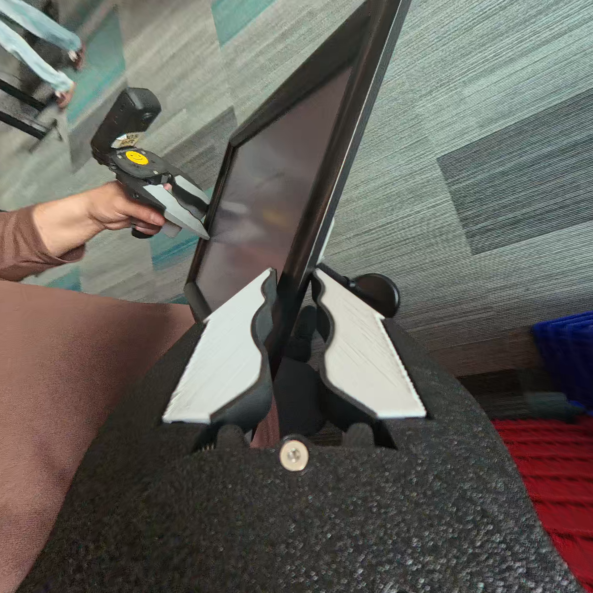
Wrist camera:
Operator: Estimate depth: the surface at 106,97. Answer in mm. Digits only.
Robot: 2220
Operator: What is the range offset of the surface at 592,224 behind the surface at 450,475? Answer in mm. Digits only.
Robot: 822
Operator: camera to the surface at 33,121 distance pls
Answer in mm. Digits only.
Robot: 2778
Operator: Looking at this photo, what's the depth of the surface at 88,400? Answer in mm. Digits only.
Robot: 237
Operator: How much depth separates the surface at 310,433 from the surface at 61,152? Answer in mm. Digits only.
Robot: 1863
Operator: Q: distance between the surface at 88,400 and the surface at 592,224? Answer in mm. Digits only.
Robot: 1437
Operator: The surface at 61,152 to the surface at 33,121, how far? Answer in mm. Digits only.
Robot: 847
